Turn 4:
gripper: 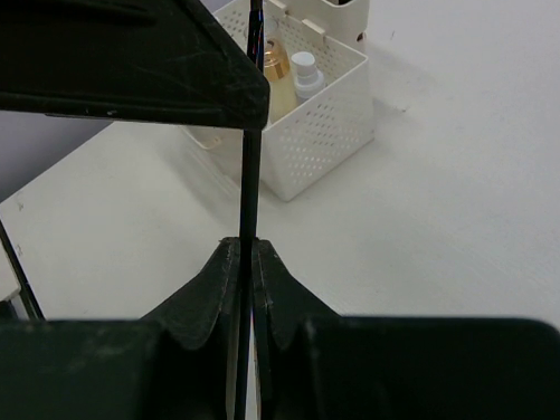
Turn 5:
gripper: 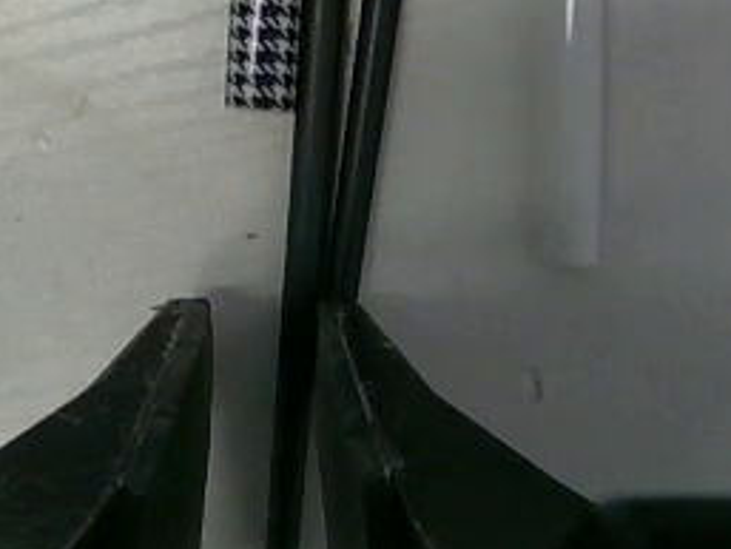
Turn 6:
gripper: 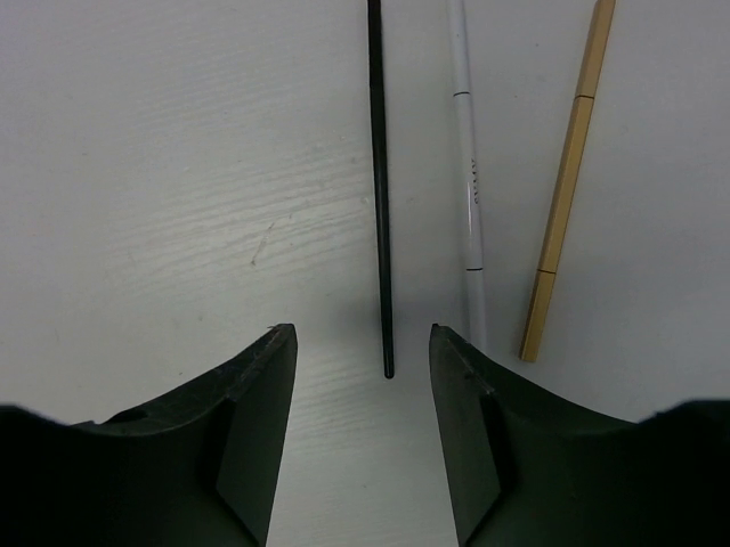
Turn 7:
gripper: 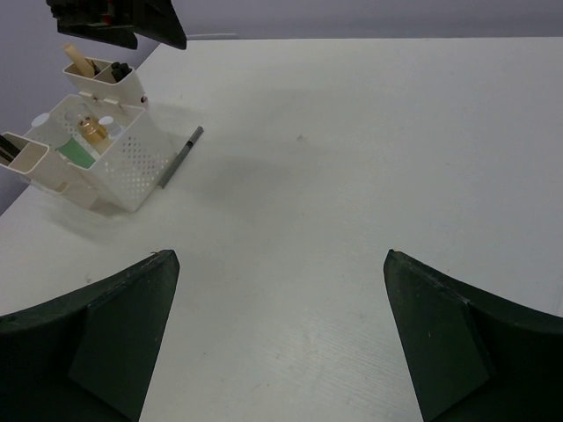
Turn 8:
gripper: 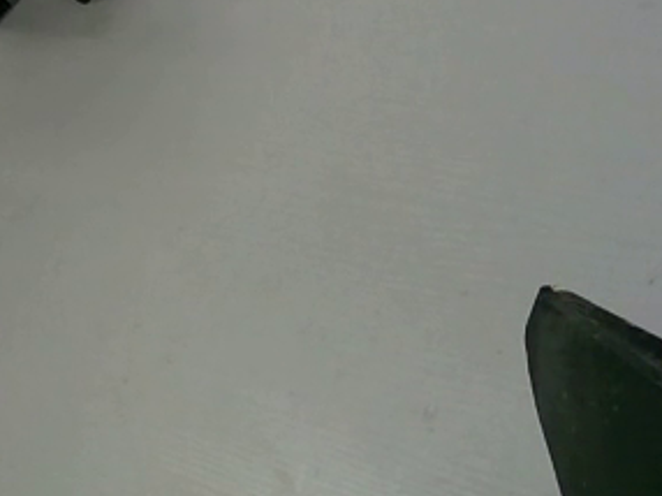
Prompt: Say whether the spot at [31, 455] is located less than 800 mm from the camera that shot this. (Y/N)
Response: Y

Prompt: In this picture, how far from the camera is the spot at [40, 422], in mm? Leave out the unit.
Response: 383

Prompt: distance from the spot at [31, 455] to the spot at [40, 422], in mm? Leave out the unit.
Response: 14

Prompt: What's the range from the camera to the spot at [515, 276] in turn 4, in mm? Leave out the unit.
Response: 350

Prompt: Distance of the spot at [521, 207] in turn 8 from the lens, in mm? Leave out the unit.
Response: 382

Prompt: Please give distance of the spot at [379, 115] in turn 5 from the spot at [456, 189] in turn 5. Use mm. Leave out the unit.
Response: 14

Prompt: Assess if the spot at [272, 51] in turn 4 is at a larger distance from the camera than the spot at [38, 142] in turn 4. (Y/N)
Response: N

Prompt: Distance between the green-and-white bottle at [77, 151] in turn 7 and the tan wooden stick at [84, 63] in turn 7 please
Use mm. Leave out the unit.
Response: 136

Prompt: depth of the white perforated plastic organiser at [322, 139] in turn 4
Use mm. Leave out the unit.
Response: 405

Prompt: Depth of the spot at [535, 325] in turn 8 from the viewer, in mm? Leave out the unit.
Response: 149

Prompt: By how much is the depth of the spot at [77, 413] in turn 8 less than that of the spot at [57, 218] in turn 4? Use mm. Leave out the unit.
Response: 108

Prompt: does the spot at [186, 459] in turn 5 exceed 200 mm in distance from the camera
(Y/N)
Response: N

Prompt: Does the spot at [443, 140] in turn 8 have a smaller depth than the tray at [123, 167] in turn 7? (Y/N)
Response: Y

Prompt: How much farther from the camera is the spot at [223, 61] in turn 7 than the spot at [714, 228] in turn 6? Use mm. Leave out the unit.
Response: 513

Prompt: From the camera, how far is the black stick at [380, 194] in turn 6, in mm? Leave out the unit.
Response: 194

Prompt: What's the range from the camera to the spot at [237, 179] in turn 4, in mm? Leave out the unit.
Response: 460

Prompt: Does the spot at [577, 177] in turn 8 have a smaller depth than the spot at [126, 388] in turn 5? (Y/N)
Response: N

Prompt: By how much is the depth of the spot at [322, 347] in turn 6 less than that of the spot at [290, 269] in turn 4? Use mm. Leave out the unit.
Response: 189

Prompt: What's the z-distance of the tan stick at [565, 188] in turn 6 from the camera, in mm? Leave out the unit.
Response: 187

